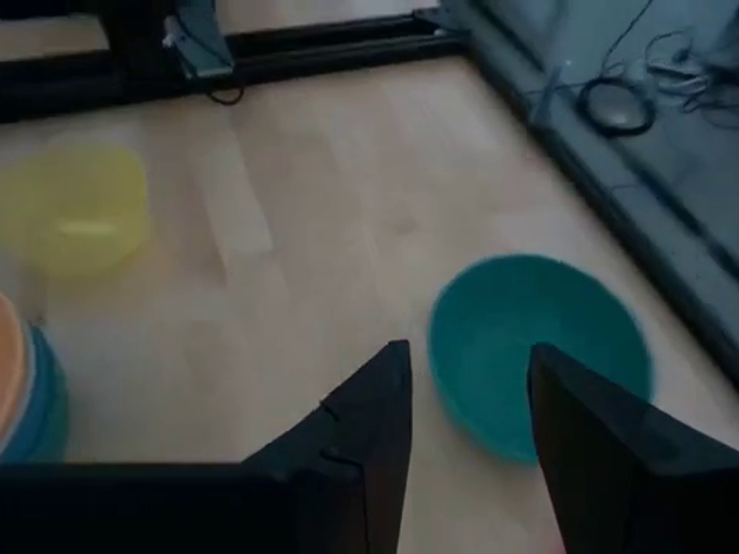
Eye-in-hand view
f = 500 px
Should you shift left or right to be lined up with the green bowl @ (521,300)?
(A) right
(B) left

A

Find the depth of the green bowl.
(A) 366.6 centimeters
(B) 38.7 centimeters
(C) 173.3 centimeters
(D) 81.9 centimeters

B

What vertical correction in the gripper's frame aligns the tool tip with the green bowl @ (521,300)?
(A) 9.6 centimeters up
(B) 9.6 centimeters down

B

